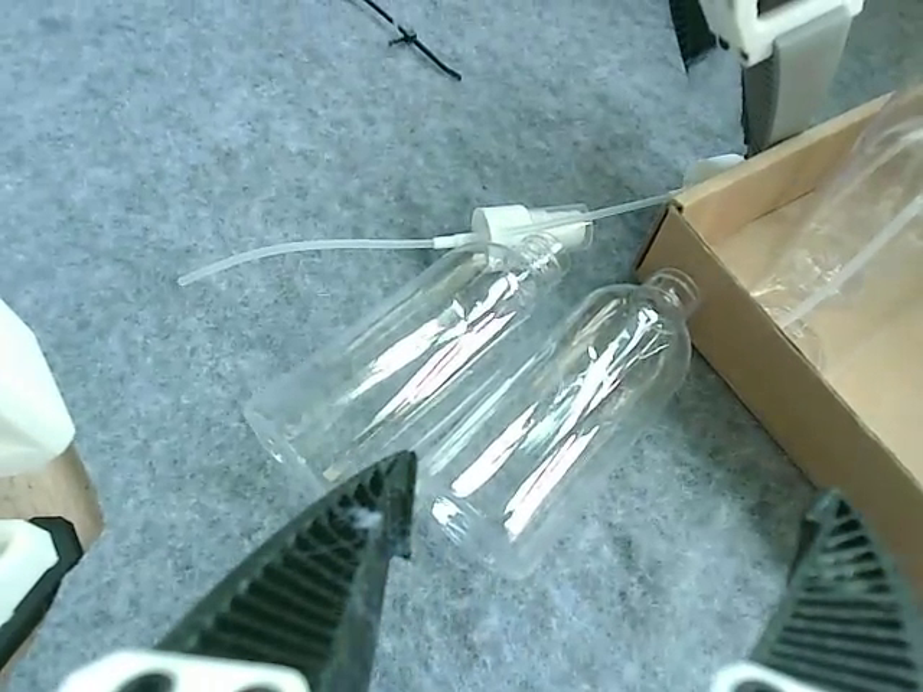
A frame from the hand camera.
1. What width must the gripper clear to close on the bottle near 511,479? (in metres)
That'd be about 0.046 m.
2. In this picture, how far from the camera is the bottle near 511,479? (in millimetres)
Looks like 202 mm.
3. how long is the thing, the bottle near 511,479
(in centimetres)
It measures roughly 11.9 cm.
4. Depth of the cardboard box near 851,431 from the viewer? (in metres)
Somewhere near 0.186 m.
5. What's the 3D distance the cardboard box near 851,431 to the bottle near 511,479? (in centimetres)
Looks like 9.9 cm.
